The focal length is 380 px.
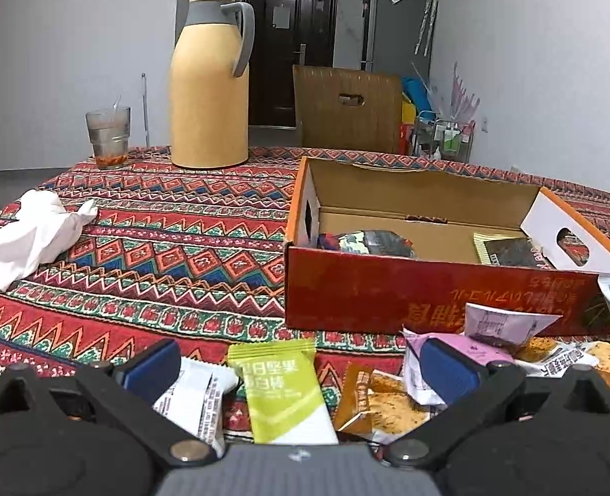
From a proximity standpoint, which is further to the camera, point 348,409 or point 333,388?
point 333,388

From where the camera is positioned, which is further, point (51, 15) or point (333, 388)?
point (51, 15)

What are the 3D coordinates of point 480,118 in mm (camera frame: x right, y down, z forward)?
(989, -729, 1858)

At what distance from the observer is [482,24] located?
172.3cm

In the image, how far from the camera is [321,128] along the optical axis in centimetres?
118.3

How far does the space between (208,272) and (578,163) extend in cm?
131.9

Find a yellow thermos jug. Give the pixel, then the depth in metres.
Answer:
(210, 80), 0.535 metres

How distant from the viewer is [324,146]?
1.206 metres

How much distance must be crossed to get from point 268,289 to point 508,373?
0.243m

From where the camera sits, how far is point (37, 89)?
2.352 metres

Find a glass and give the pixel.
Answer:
(109,138)

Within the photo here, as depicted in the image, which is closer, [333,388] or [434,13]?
[333,388]

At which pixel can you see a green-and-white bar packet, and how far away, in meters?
[283, 391], 0.196 meters

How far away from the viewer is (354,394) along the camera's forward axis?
0.203 metres

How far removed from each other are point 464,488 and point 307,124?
120.7 cm

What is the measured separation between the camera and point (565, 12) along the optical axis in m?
0.973

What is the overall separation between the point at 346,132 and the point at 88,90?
2359 mm

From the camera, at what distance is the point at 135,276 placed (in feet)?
1.036

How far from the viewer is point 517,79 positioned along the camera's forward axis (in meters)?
1.440

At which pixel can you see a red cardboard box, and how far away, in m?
(409, 296), 0.249 m

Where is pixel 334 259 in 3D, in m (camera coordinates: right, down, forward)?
(0.019, 0.007, 0.237)
